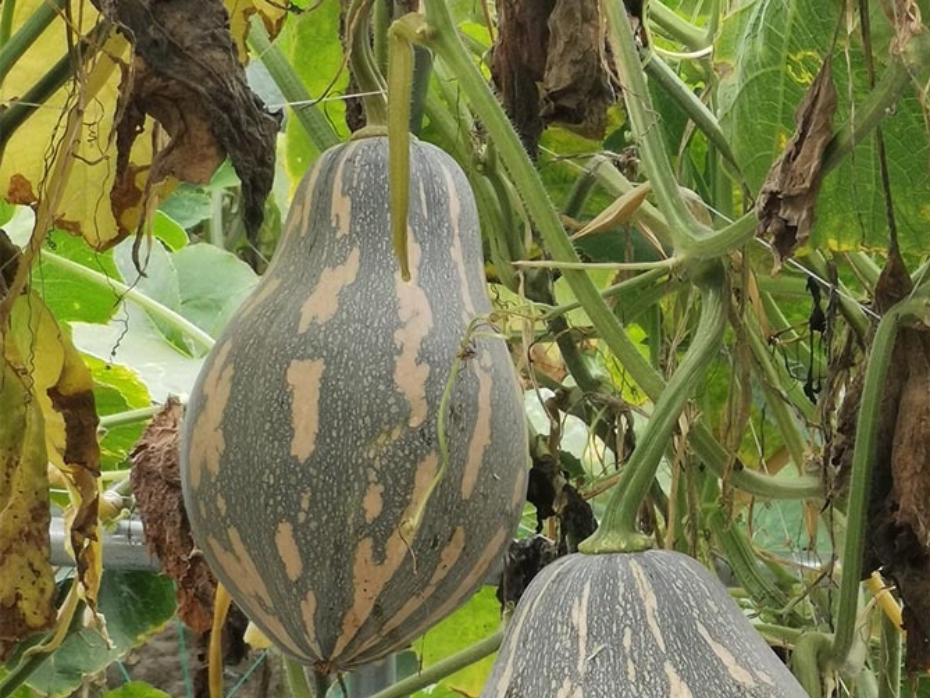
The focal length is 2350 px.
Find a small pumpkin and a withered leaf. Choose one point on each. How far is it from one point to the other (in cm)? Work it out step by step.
Small pumpkin: at (357, 420), depth ≈ 91.6 cm
Withered leaf: at (907, 472), depth ≈ 95.8 cm
Offset across the image ≈ 22.1 cm
Depth offset = 95.8 - 91.6 = 4.2 cm
Distance = sqrt(offset across the image^2 + depth offset^2) = sqrt(22.1^2 + 4.2^2) = 22.5 cm
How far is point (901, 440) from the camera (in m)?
0.963
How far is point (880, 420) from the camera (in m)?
0.973
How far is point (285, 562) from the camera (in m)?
0.925
